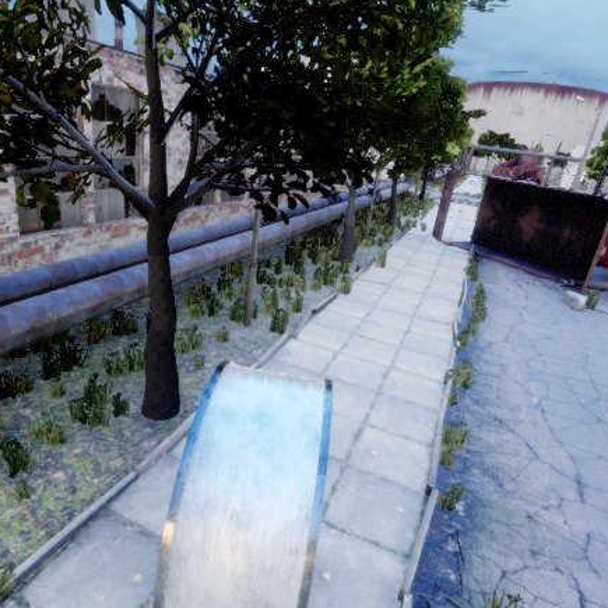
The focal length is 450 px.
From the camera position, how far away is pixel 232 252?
10.3 m

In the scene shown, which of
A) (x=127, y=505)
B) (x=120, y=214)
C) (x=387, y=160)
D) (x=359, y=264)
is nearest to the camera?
(x=127, y=505)

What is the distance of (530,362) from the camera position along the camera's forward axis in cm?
940

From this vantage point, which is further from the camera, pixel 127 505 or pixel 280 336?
pixel 280 336

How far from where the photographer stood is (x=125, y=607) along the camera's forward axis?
3.65 m

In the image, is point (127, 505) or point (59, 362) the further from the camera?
point (59, 362)

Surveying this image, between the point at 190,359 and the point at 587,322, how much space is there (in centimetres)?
1088

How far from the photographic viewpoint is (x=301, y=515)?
2.65 meters

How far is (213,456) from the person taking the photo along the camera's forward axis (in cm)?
276

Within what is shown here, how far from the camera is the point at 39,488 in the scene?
4644 millimetres

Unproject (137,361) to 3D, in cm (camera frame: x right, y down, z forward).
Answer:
(-259, 89, 689)

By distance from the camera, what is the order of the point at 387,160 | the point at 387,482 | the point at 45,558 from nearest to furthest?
the point at 45,558 → the point at 387,482 → the point at 387,160

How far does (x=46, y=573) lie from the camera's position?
3816 millimetres

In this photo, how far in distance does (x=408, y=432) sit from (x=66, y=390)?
4954mm

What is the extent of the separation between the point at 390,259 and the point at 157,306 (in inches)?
472

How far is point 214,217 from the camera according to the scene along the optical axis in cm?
1555

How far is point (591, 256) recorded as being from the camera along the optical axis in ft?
53.4

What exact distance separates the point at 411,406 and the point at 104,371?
488 cm

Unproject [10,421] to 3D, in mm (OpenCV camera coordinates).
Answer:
(-3706, 1482, 5540)

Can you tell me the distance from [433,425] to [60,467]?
503cm

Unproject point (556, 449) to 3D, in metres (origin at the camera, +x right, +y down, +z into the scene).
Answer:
(3.70, 2.13, 6.63)

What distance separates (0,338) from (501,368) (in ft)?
27.7

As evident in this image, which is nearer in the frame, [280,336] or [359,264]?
[280,336]
